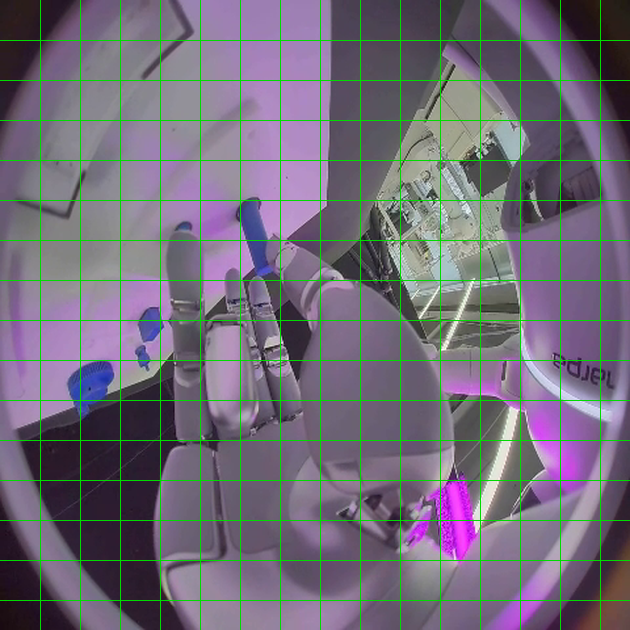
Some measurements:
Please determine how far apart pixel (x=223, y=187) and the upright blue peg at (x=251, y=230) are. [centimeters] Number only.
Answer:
3.0
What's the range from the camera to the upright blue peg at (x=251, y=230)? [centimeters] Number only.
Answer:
11.4
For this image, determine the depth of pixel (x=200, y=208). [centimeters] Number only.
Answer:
9.2
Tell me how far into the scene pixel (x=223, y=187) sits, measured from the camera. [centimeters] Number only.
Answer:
9.3
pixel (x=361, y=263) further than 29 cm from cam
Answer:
yes
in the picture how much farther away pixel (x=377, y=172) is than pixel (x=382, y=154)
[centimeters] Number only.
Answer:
4.3
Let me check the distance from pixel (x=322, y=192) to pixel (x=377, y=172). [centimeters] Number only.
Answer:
12.2
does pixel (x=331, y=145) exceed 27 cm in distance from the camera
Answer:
no
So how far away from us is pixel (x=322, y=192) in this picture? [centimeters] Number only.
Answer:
18.7
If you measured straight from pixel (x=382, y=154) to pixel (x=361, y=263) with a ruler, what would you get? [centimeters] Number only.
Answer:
48.9
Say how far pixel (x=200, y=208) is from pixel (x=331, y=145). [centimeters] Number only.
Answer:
11.5
